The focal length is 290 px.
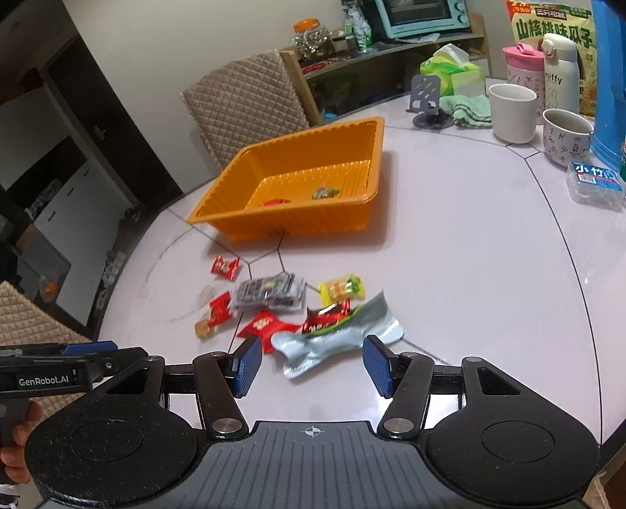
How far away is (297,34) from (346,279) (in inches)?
47.47

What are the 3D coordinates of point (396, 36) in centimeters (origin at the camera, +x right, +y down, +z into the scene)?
(34.4, -95.6, 87.4)

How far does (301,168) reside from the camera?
1.654ft

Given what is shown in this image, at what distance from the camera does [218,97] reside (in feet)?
3.251

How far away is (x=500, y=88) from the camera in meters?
0.344

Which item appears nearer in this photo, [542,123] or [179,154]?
[542,123]

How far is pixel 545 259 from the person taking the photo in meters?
0.240

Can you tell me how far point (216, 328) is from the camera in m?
0.346

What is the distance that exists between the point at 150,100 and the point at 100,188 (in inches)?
75.49

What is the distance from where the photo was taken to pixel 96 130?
2165mm

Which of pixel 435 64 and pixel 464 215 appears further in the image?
pixel 435 64

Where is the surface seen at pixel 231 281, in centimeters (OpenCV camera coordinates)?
(-11.1, 1.4, 39.0)

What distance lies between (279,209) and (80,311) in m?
2.235

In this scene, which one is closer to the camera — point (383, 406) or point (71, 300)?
point (383, 406)

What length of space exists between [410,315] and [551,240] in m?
0.194

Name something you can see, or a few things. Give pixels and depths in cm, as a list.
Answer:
- crumpled silver foil wrapper [336, 340]: 25.2 cm

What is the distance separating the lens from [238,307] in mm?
323

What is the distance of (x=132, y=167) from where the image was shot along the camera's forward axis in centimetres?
257.5
